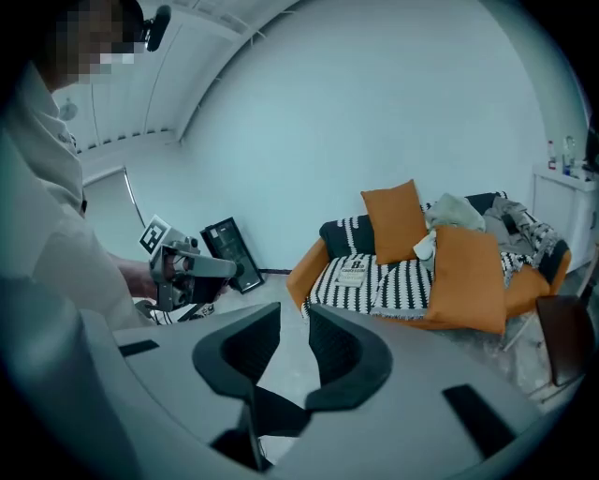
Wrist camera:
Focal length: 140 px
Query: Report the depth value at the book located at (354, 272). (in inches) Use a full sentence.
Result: The book located at (354, 272) appears at a camera distance of 35.1in.
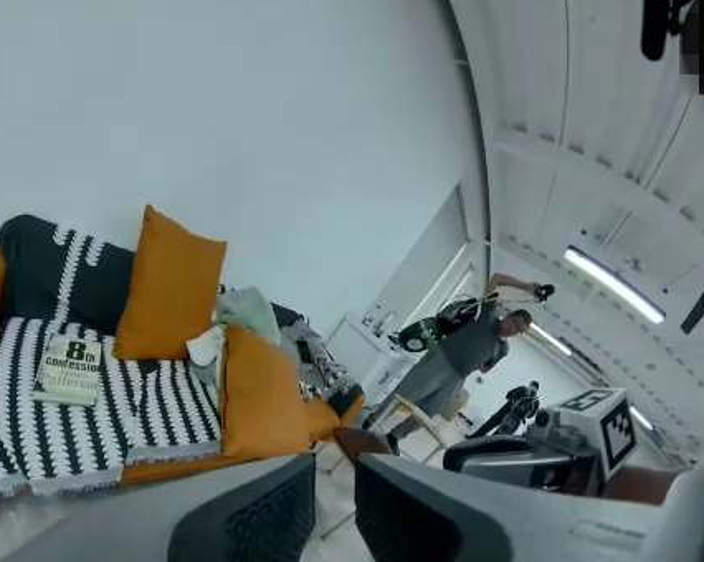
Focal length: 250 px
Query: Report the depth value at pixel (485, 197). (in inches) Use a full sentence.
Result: Pixel (485, 197) appears at a camera distance of 111.0in.
